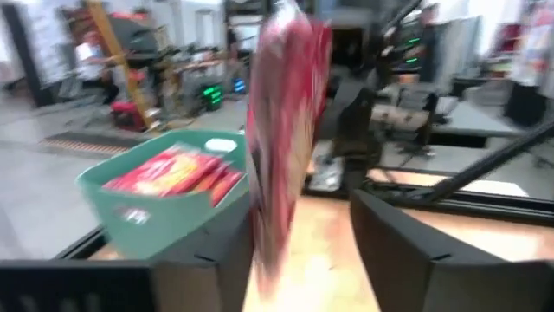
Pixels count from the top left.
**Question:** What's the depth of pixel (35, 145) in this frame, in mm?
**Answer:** It's 3366 millimetres away.

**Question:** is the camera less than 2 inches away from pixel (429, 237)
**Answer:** no

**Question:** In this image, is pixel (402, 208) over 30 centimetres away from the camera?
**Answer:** yes

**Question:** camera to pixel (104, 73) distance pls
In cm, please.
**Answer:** Estimated at 408.4 centimetres.

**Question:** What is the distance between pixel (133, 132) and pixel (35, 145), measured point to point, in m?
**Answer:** They're about 1.084 metres apart.

